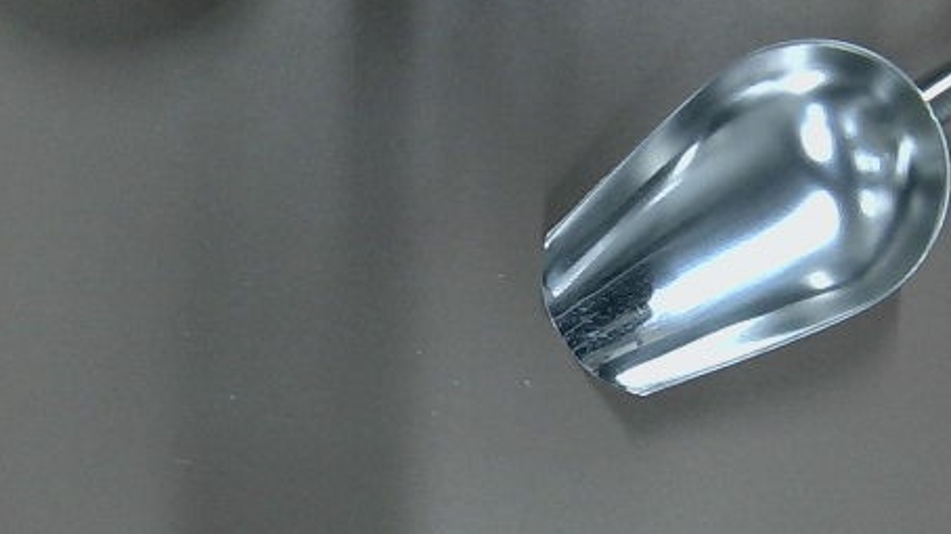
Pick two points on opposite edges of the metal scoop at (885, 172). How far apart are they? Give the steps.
True size ≈ 8.3 cm
Edge pixels: (819, 39), (925, 251)
Size in the image = sqrt((925 - 819)^2 + (251 - 39)^2) = 237 px
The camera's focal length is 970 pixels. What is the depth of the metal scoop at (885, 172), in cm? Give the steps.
Depth = focal length * true size / size in the image = 970 * 8.3 / 237 = 34.0 cm
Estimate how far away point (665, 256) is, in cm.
35.2
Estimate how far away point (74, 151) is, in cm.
37.7
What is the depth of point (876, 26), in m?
0.371
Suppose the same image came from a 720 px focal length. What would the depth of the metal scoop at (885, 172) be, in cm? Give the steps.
Depth = focal length * true size / size in the image = 720 * 8.3 / 237 = 25.2 cm
